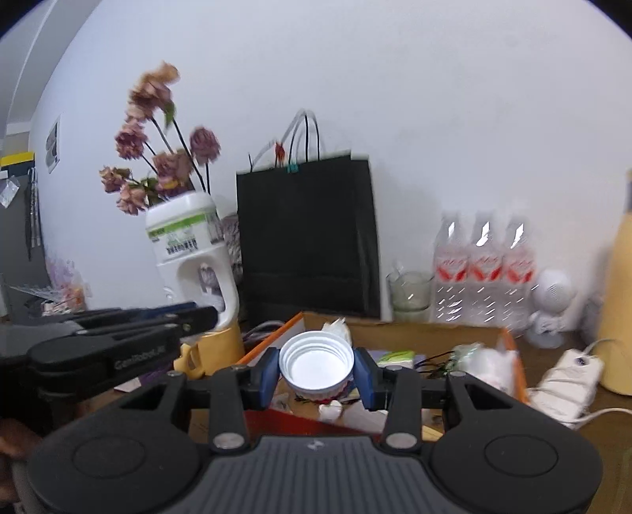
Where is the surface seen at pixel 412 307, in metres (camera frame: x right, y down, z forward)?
(0.174, 0.039, 0.509)

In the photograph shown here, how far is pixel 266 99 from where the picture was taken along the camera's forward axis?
554 millimetres

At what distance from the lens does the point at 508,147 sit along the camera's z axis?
0.393 metres

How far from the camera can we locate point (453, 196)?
0.470m

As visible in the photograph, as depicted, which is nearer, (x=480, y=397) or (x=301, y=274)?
(x=480, y=397)

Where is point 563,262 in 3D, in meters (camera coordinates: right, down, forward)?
(0.459, -0.042, 0.402)

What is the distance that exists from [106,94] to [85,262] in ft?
2.984

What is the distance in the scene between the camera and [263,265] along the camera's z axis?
0.561m

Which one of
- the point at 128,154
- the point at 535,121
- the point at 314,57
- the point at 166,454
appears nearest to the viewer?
the point at 166,454

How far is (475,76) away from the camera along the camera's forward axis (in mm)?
369

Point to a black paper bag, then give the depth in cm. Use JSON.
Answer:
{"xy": [305, 237], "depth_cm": 50.5}

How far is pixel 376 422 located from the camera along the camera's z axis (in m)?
0.269

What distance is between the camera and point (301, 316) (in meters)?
0.487

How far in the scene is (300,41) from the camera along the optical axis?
1.548ft

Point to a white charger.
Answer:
[565, 375]

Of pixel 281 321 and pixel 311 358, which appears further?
pixel 281 321

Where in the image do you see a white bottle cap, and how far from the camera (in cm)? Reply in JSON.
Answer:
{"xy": [316, 365], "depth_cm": 13.5}

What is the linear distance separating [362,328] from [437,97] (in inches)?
16.98

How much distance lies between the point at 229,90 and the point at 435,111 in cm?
47.9

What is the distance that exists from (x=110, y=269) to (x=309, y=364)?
137.5cm
